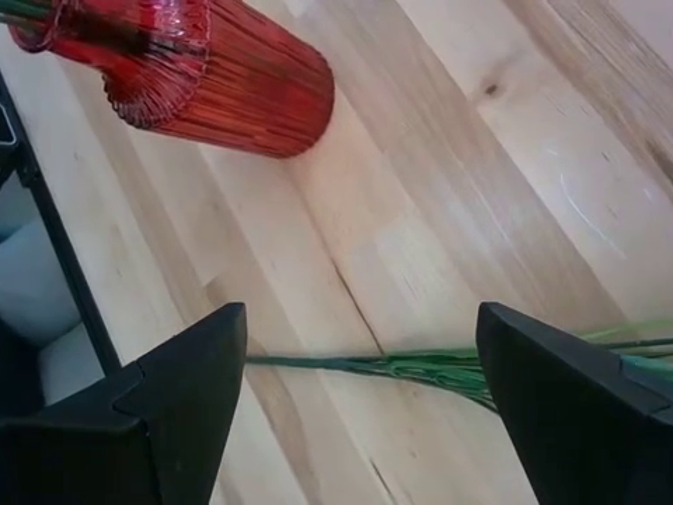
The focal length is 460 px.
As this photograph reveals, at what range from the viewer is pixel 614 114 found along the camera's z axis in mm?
167

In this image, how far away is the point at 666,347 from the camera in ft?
0.530

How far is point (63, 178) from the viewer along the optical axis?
33.3cm

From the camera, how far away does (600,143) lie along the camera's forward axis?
170mm

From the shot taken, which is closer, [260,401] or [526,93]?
[526,93]

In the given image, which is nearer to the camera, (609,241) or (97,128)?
(609,241)

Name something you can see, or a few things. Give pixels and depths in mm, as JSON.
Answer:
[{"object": "red vase", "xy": [213, 63], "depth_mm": 156}]

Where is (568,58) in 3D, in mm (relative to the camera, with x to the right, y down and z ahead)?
(89, -74, 174)

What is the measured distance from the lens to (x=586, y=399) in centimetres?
7.1

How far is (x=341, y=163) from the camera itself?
0.729 ft

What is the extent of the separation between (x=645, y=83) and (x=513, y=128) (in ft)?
0.150

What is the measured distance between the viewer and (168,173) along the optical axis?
11.04 inches

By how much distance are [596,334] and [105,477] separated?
0.576 feet

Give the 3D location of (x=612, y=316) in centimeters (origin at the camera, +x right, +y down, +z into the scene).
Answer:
(10.3, 2.4, 17.0)

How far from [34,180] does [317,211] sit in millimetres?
257

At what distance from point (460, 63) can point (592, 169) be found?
0.225 ft

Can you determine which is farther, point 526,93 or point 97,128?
point 97,128

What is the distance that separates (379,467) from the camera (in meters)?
0.220
